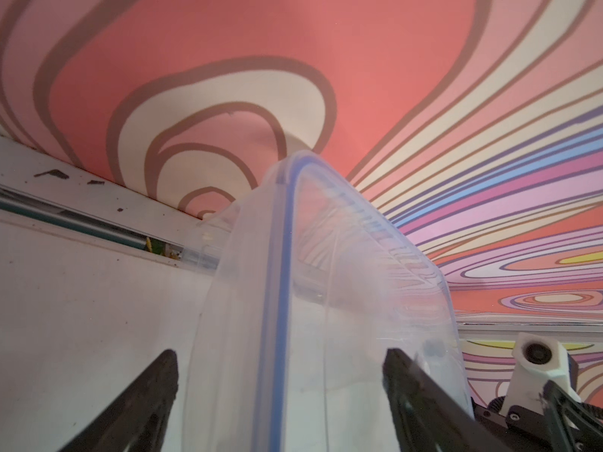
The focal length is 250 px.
<question>Measure how far point (x=61, y=198) and point (x=82, y=351) are from each other. I need it in centimeters.</question>
<answer>6.6</answer>
<question>Answer this for the image: point (x=190, y=274) closer to the camera than point (x=110, y=330)?</question>
<answer>no</answer>
<question>What depth would a depth sensor at the camera report for point (x=51, y=328), in centimeters?</question>
<answer>9.1</answer>
<question>Looking at this photo, would you say point (x=61, y=198) is nearer to the camera than point (x=134, y=213)?</question>
<answer>yes</answer>
<question>Between point (x=110, y=330) and point (x=51, y=328), what's the distance, in centimeters?</question>
<answer>2.0</answer>
<question>depth of point (x=82, y=351)
I need it in centimeters.</question>
<answer>9.7</answer>
<question>How far is point (x=190, y=274) from point (x=146, y=113), in centimeters?</question>
<answer>8.3</answer>
<question>Less than 20cm between the lens and point (x=146, y=113)?</question>
<answer>yes</answer>
